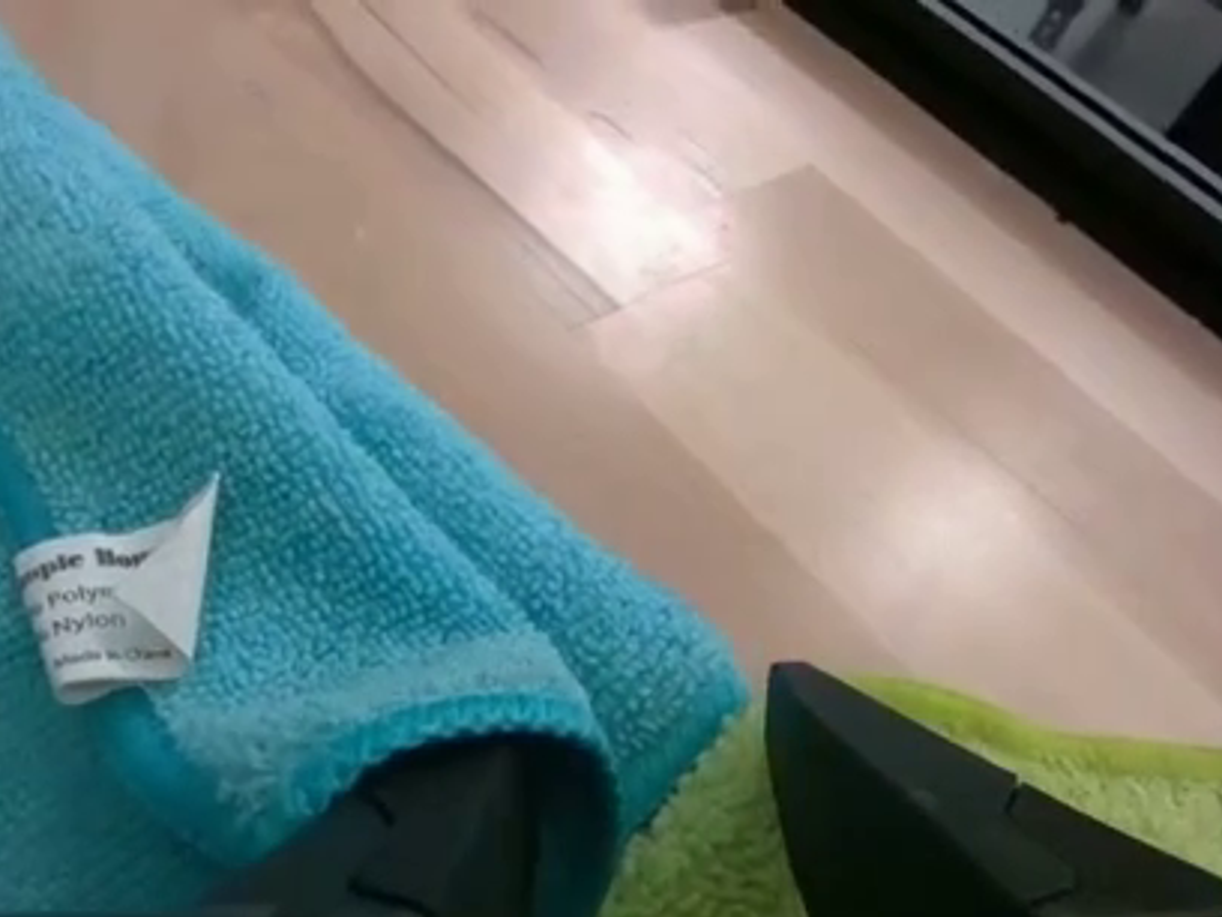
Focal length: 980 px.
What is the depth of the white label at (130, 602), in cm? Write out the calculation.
Actual span ≈ 1.7 cm
Edges: (37, 638), (205, 574)
Apparent span = √((205 - 37)² + (638 - 574)²) = 180 px
Distance from the camera = focal length · actual span / apparent span = 980 · 1.7 / 180 = 9.3 cm
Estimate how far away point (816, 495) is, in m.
0.15
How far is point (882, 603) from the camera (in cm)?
13.9
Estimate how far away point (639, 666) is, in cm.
10.0
